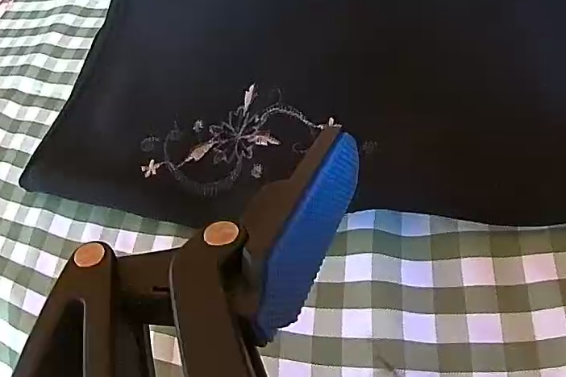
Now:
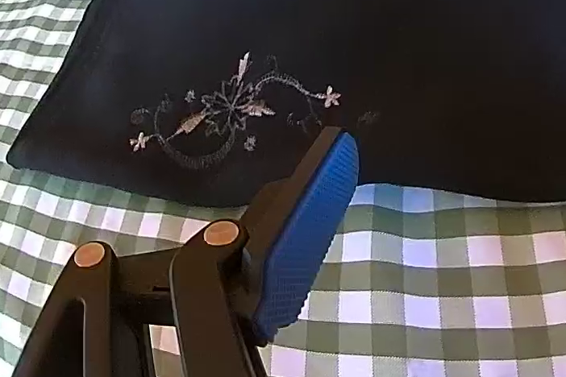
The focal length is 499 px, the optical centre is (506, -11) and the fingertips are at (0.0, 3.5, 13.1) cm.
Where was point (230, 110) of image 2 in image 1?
[237, 139]
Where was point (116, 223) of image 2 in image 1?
[128, 245]
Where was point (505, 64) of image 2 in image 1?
[498, 95]
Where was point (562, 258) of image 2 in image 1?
[550, 278]
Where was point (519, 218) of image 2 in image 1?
[510, 241]
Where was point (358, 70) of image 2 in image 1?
[359, 99]
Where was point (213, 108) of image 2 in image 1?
[220, 137]
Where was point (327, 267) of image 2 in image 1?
[330, 285]
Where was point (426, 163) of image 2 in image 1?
[423, 185]
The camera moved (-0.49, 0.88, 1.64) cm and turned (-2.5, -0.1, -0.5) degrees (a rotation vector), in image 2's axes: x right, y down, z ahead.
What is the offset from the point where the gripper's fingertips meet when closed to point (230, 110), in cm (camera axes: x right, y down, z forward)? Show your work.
In image 1: (237, 139)
Lens distortion: too large to triangulate
Estimated depth ≈ 26.4 cm
Right of the camera ≈ -16.8 cm
Down from the camera ≈ 7.4 cm
From the fingertips = (right, down, depth) - fingertips = (-16.8, 7.4, 26.4) - (0.0, 3.5, 13.1) = (-16.8, 3.9, 13.3) cm
Would closing now pinch that exact spot? no
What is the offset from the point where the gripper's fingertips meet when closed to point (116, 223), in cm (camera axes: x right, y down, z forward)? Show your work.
In image 1: (128, 245)
Lens distortion: large, but it has little effect on this depth
With the camera's turn undone = (128, 245) rotated by (2.5, 0.1, 0.5) degrees = (135, 215)
Shift in x = 135 - 116 = 19 px
Pixels from centre = 135 - 506 = -371 px
Depth = (focal length · move right - pixels from centre · move ahead) / shift = (499 · (-0.49) - (-371) · 1.64) / 19 = (-244.51 - (-608.44)) / 19 = 363.93 / 19 = 19.2 cm
Right of the camera ≈ -22.0 cm
Down from the camera ≈ 13.2 cm
From the fingertips = (right, down, depth) - fingertips = (-22.0, 13.2, 19.2) - (0.0, 3.5, 13.1) = (-22.0, 9.7, 6.1) cm
Would closing now pinch that exact spot? no
